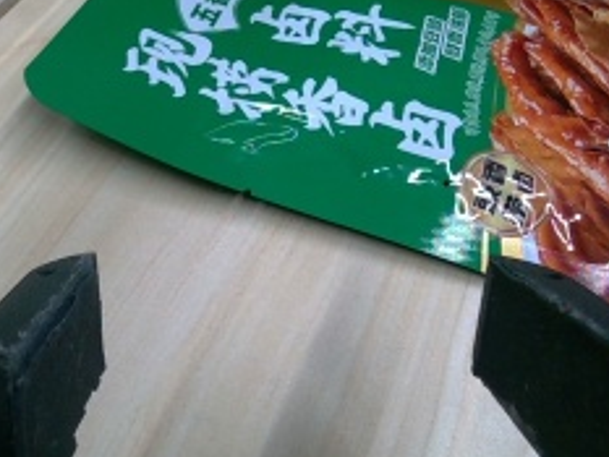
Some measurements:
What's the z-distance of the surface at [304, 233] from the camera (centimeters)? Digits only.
16.1
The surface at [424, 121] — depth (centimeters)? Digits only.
17.2
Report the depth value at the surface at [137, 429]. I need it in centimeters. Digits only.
12.4
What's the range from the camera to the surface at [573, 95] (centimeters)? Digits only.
19.0
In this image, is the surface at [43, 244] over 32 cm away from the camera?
No.
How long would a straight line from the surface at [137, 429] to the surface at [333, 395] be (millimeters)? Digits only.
47
